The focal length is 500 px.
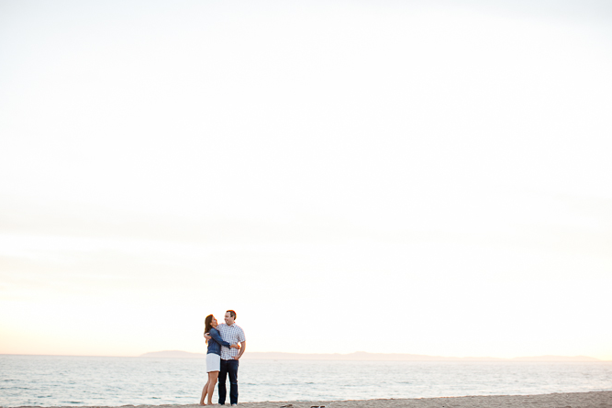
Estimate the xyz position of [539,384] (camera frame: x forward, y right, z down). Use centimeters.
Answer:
(4270, 2019, 1572)

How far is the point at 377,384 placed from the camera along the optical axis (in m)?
43.4

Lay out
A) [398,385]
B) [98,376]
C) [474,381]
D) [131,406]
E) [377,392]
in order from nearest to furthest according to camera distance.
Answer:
1. [131,406]
2. [377,392]
3. [398,385]
4. [474,381]
5. [98,376]

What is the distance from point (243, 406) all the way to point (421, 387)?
103 feet

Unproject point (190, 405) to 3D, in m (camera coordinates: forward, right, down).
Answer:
(10.29, -2.41, 4.22)

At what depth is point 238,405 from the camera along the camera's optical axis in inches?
400

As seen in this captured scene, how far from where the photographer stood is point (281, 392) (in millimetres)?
33607

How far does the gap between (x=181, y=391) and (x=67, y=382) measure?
633 inches

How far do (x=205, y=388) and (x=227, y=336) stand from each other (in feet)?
4.06

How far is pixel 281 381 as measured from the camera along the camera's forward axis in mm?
49577

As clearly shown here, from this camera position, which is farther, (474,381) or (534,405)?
(474,381)

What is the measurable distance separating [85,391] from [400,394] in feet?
70.9

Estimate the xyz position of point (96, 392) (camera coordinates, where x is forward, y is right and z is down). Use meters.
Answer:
(34.10, -14.41, 13.07)

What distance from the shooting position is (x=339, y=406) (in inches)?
404

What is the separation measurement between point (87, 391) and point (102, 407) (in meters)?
29.3

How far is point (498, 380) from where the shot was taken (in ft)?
163

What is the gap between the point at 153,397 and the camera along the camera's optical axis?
29588 millimetres

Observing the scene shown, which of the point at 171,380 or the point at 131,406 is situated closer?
the point at 131,406

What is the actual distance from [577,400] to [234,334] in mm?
8586

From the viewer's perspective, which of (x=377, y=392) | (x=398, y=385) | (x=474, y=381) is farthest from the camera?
(x=474, y=381)

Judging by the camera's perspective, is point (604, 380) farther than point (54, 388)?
Yes

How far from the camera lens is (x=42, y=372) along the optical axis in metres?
66.5

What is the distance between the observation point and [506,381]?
4732 centimetres
